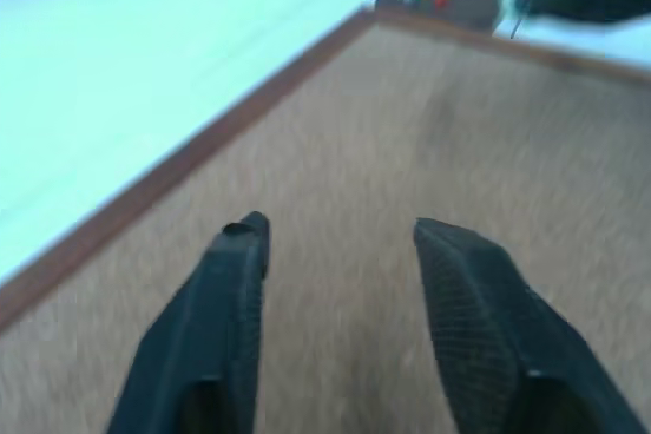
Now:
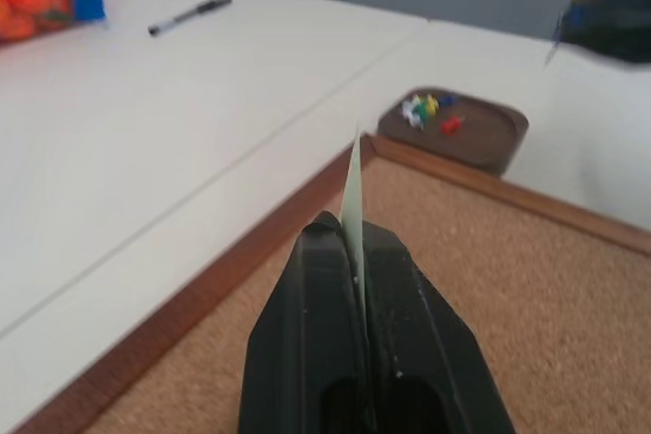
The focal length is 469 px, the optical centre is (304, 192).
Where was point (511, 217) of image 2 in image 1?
[493, 59]
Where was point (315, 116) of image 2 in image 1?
out of view
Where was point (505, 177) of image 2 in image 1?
[495, 33]
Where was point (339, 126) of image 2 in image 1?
[342, 0]
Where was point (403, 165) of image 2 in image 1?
[400, 25]
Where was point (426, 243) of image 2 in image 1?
[416, 80]
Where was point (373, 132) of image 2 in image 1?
[374, 4]
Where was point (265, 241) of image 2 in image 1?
[279, 82]
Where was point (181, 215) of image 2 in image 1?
[205, 73]
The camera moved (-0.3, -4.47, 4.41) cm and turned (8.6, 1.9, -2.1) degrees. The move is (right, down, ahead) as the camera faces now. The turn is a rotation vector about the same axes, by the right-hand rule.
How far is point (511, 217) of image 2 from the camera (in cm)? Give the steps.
Same point in image 1: (493, 59)
Lens distortion: small
Corrected for the turn = (493, 59) rotated by (-8.6, -1.9, 2.1) degrees = (473, 140)
Shift in y = 140 − 217 = -77 px
Pixels from centre = 140 − 192 = -52 px
Depth = (focal length × move down − pixels from centre × move ahead) / shift = (469 × (-4.47) − (-52) × 4.41) / (-77) = (-2096.43 − (-229.32)) / (-77) = -1867.11 / (-77) = 24.2 cm
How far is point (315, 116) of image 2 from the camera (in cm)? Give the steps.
Same point in image 1: out of view, so can't triangulate
Depth by eye ≈ 34.2 cm
